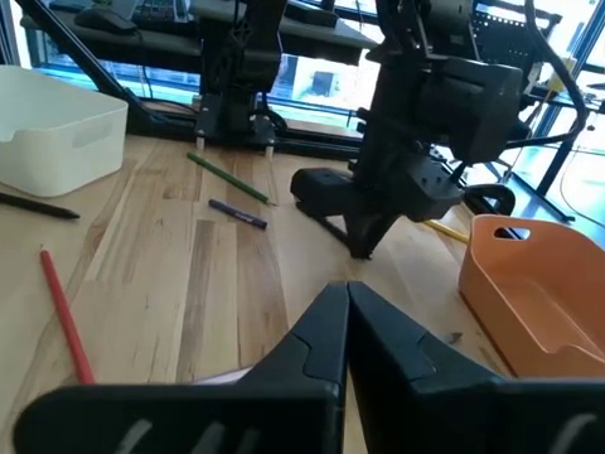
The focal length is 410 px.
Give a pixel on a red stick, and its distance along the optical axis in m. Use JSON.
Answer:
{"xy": [63, 313], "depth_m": 0.315}

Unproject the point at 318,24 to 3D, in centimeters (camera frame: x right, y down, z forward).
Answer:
(4.0, -51.5, 103.6)

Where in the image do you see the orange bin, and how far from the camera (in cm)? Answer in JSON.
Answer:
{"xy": [567, 303], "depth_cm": 44.2}

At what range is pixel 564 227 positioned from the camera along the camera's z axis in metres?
0.45

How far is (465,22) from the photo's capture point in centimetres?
36.5

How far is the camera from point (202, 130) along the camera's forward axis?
62.0 cm

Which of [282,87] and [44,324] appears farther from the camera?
[282,87]

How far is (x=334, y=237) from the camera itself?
48.7 cm

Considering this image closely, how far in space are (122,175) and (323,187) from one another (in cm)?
26.7

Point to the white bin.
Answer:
(8, 124)

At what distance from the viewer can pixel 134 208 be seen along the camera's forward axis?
0.46 metres

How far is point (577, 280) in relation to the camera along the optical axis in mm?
434

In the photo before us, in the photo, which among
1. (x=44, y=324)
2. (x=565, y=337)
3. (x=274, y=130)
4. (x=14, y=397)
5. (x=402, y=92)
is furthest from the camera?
(x=274, y=130)

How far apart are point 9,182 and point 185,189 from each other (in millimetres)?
186

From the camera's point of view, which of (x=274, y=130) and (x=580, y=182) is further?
(x=580, y=182)

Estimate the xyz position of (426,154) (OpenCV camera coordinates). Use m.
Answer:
(0.126, -0.073, 0.411)

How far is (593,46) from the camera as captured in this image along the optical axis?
11.193 ft

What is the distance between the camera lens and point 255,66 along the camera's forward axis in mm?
580

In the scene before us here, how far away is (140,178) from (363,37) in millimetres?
730

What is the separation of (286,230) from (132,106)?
315 mm
